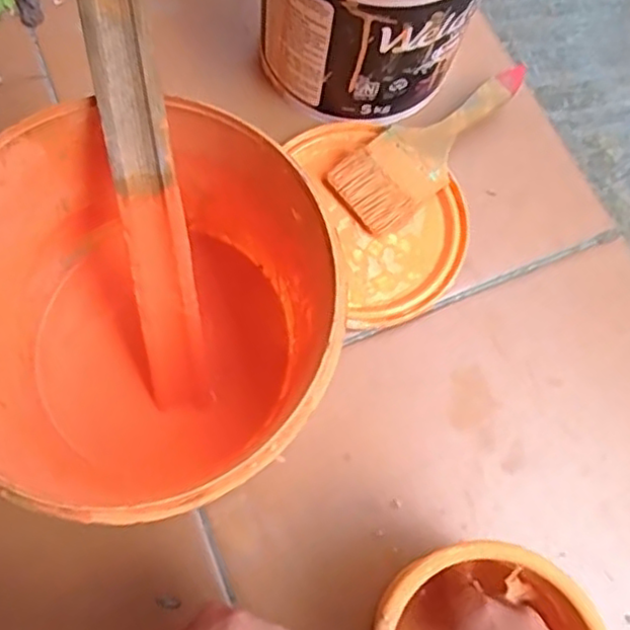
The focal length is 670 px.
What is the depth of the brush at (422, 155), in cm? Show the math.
Edge pixels: (337, 199), (525, 68)
Physical span parallel to the image plane ≈ 19.2 cm
Span in pixels = √((525 - 337)² + (199 - 68)²) = 229 px
Distance = focal length · physical span / span in pixels = 670 · 19.2 / 229 = 56.2 cm
